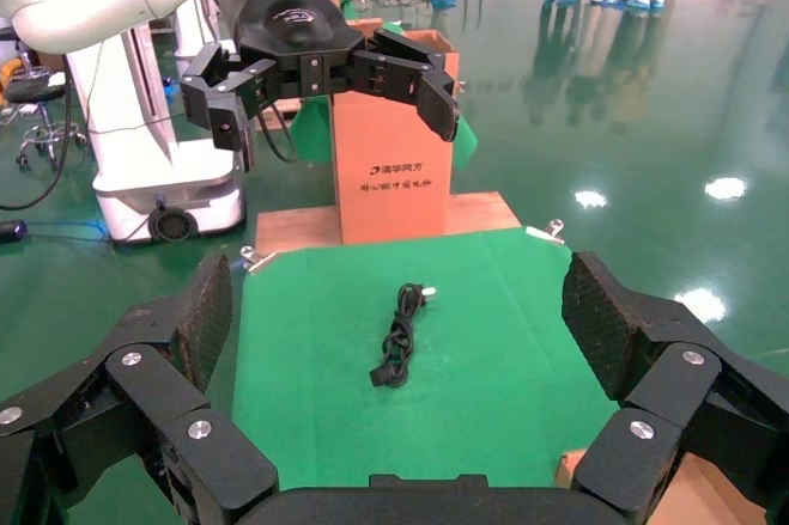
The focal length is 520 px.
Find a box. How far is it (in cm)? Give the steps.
Pixel: (390, 154)
Endpoints: (335, 168), (452, 164)
Apparent span = sqrt((452 - 335)**2 + (168 - 164)**2) = 117 px
Physical span ~ 39.2 cm
Depth = focal length * physical span / apparent span = 520 * 39.2 / 117 = 174.2 cm
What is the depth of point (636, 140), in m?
2.61
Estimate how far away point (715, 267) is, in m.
1.80
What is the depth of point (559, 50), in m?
3.84
